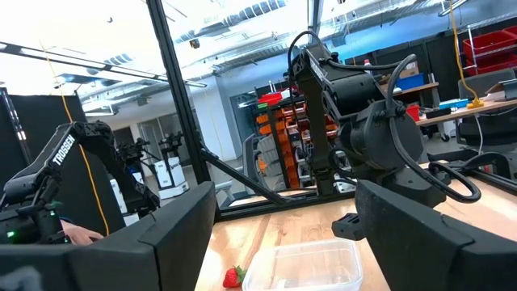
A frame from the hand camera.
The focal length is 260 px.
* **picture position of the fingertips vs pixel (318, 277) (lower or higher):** higher
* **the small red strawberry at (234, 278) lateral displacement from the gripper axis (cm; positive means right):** -5.5
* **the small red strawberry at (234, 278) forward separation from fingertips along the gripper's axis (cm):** 25.7
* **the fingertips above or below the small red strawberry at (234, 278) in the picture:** above
